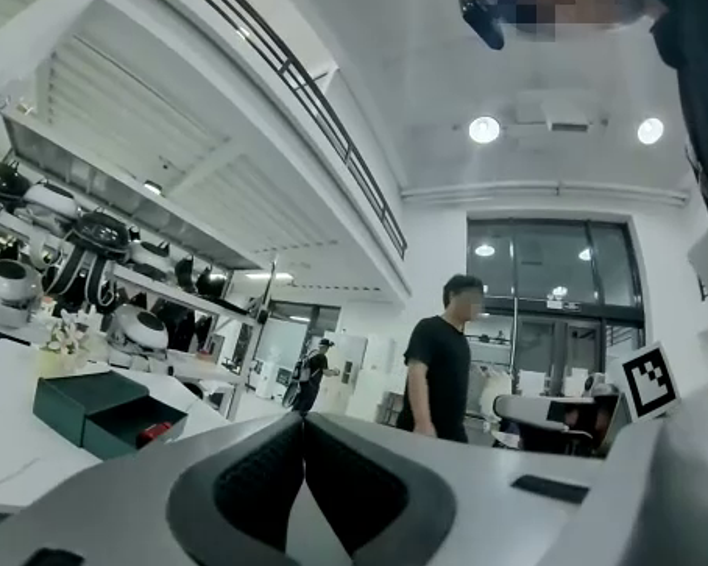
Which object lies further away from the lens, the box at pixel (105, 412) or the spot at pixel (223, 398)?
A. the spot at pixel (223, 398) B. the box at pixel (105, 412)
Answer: A
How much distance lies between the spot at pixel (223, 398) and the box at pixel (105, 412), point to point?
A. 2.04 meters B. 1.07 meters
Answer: A
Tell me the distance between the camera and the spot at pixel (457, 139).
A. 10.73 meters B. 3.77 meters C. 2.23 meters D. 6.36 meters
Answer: B
